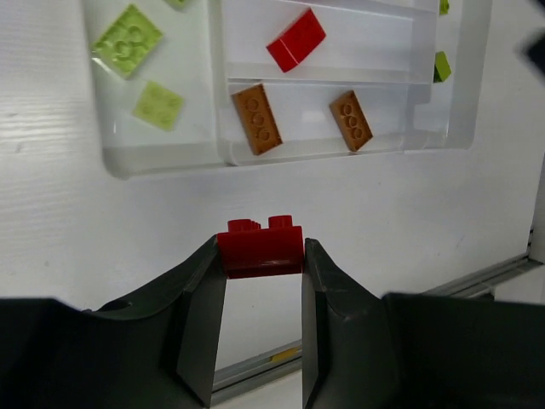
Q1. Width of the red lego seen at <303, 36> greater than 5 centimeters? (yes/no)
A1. no

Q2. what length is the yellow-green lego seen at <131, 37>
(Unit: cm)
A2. 5.0 centimeters or so.

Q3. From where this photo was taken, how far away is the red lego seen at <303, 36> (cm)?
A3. The red lego seen at <303, 36> sits about 33.4 centimeters away.

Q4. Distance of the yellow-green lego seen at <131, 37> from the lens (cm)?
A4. It's 26.2 centimeters away.

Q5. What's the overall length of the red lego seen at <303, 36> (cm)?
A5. 5.9 centimeters end to end.

